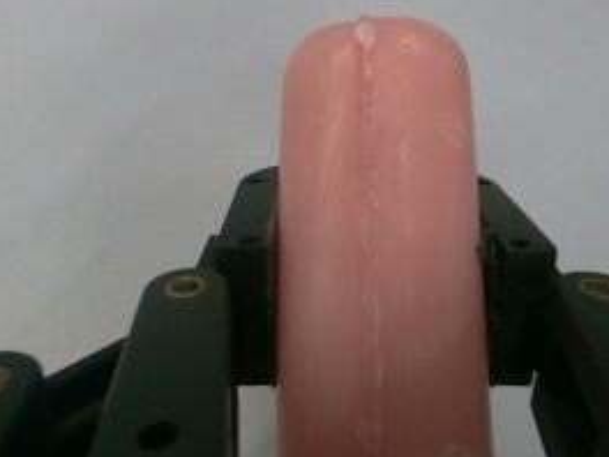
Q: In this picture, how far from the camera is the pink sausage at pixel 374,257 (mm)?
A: 78 mm
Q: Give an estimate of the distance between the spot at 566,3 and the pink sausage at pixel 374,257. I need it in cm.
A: 15.0 cm
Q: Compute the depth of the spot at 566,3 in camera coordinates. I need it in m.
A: 0.171 m
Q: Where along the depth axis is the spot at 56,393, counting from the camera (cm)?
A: 6.9 cm
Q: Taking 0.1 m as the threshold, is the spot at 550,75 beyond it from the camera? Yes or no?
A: Yes
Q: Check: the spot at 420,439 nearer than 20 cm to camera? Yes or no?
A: Yes
